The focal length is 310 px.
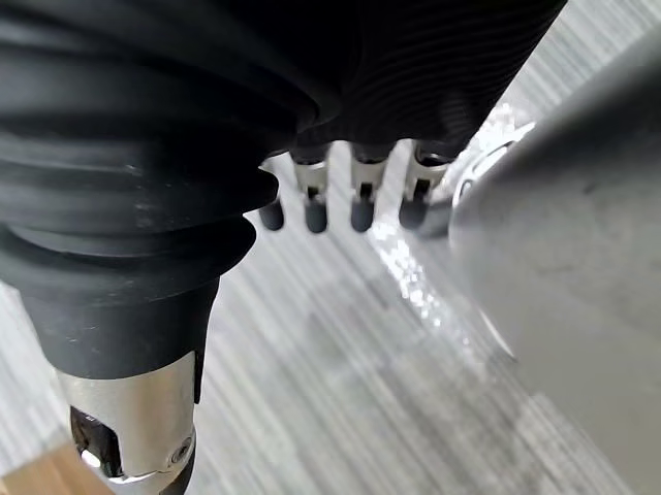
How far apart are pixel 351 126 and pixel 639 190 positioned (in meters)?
0.125

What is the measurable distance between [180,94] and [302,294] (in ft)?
1.935

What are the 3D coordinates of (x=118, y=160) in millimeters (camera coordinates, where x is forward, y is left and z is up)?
(48, 31, 15)

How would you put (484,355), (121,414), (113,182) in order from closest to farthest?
(113,182) → (121,414) → (484,355)

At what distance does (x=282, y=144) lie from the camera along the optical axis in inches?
2.72

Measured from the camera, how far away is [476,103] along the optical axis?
0.258 ft

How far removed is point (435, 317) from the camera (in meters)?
0.568

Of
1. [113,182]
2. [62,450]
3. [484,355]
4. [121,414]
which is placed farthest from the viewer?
[62,450]

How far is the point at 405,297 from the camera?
1.900ft

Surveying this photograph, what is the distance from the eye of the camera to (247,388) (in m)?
0.687

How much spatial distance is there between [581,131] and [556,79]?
57.4 cm

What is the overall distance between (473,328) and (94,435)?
580 millimetres

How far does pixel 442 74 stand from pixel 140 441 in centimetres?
11.0

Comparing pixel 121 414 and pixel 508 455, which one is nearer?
pixel 121 414

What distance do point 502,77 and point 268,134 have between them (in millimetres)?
54

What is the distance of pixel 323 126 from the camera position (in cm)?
8.9

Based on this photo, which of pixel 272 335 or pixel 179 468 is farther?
pixel 272 335

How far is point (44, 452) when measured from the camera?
2.613 feet

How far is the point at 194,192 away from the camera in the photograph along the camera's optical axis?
0.056 meters

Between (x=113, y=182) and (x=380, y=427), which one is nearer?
(x=113, y=182)

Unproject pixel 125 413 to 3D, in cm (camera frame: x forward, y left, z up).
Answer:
(7.2, 4.5, -3.4)

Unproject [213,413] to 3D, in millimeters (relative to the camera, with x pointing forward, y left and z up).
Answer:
(721, 250, -343)

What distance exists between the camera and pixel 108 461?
2.91 inches
